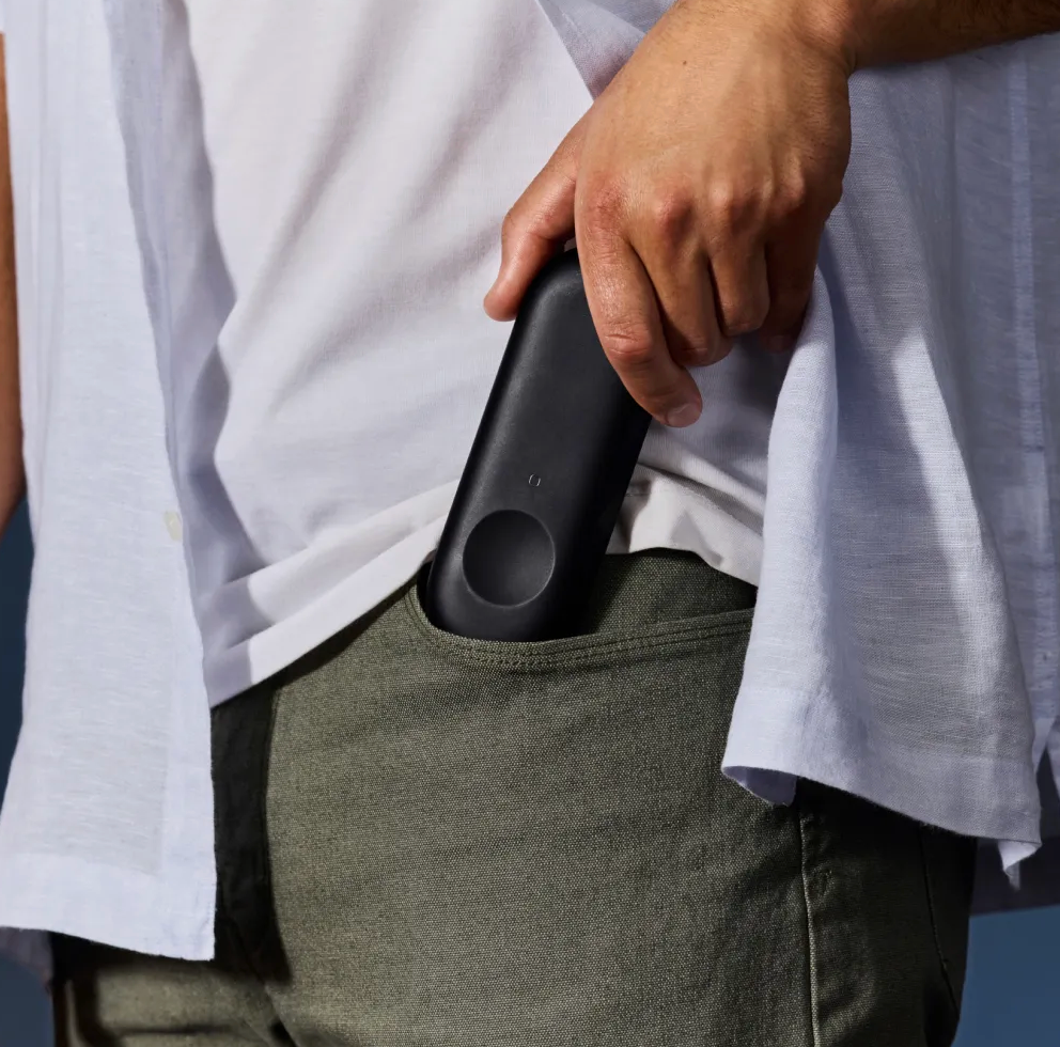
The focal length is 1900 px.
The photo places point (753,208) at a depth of 62.5 cm.
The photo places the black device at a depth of 66.1 cm.
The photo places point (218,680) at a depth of 72.8 cm.
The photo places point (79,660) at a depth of 73.7 cm.
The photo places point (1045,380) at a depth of 76.1 cm.
